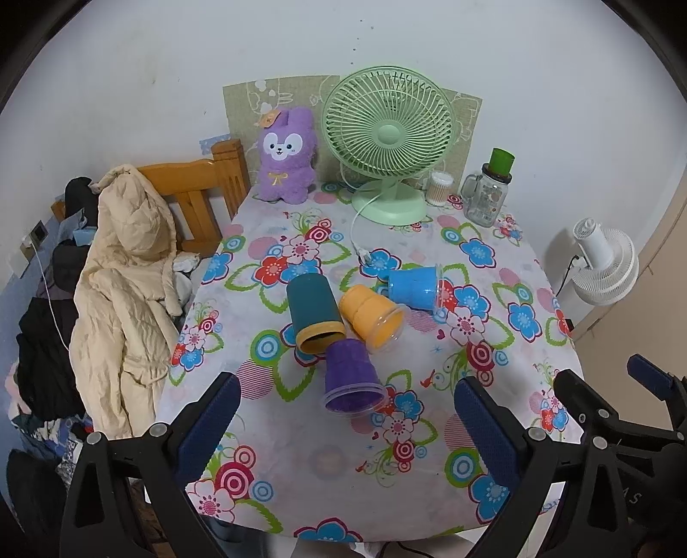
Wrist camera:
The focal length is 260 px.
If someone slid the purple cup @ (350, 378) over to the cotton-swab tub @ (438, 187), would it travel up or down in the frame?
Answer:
Up.
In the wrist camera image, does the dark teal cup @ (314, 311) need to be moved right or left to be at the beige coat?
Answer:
Left.
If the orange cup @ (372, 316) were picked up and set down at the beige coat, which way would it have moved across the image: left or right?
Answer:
Left.
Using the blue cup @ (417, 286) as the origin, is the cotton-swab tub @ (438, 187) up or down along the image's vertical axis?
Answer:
Up.
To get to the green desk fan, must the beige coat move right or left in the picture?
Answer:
Right.
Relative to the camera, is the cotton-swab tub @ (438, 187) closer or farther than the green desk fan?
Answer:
Farther.
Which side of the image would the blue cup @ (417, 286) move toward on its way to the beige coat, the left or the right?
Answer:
Left.
